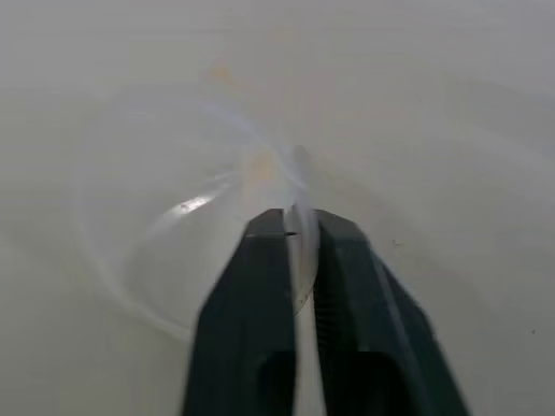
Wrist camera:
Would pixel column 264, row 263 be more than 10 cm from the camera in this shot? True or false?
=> false
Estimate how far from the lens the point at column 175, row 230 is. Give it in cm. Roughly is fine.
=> 13 cm
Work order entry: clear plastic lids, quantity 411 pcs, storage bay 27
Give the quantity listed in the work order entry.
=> 411 pcs
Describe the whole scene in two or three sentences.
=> A pair of dark gripper jaws reaches up from the bottom of the view, meeting the rim of a clear, round object. The object is see-through with a bright glint on it, and it rests against a plain, pale grey surface. There are faint orange-yellow smudges near it, and the image is somewhat blurry.
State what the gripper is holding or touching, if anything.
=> The edge of a clear, round object
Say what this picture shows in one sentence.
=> The picture shows dark gripper jaws at the edge of a transparent round item on a pale surface.
